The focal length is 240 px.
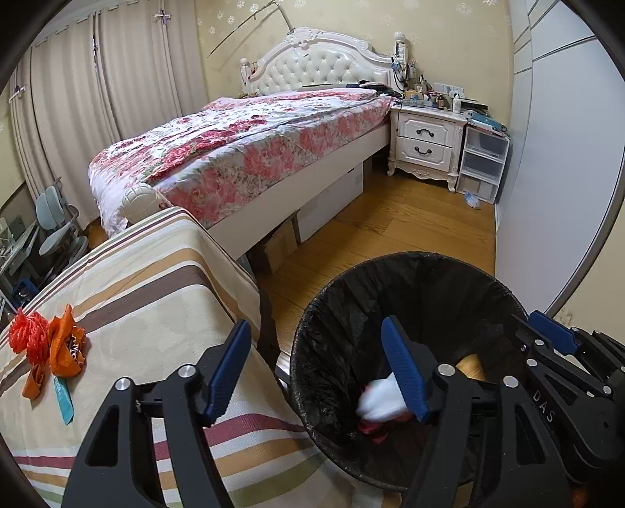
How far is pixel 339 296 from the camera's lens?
0.880 feet

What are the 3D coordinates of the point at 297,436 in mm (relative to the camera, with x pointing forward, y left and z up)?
(153, 15, -138)

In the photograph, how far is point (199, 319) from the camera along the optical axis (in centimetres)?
16.6

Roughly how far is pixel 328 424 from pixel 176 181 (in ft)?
2.008

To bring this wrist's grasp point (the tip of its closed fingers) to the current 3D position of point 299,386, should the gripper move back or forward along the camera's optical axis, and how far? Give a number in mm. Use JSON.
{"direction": "forward", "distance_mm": 55}

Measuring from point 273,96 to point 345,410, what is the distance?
2.017 meters

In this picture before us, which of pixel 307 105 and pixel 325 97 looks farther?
pixel 325 97

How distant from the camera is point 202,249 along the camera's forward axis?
0.262 m

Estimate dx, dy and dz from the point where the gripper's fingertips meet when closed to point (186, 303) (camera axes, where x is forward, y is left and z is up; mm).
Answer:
(47, 107, 1)

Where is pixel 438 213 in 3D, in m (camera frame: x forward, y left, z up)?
(1.321, -0.753, 0.299)

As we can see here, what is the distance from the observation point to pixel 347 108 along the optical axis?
41.48 inches

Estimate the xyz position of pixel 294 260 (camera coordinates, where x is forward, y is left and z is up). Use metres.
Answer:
(1.137, 0.102, 0.012)

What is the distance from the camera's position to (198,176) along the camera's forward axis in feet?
1.834

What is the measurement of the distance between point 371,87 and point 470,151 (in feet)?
2.764

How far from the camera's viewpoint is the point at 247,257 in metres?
0.898

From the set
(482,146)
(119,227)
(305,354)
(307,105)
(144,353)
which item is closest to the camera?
(144,353)

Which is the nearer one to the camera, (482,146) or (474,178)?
(482,146)

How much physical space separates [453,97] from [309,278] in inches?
70.45

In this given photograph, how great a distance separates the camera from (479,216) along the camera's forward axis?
1274 millimetres

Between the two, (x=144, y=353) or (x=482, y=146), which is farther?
(x=482, y=146)

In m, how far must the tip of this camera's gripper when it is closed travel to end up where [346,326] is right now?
0.141

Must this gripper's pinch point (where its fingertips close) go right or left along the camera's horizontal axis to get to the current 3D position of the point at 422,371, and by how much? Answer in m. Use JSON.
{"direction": "right", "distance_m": 0.038}

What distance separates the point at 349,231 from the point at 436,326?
1002mm

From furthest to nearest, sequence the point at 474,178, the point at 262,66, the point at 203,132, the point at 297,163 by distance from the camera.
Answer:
the point at 262,66 → the point at 474,178 → the point at 297,163 → the point at 203,132

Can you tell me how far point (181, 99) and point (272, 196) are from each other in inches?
103.64

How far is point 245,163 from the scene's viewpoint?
67.5cm

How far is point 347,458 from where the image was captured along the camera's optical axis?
0.462 ft
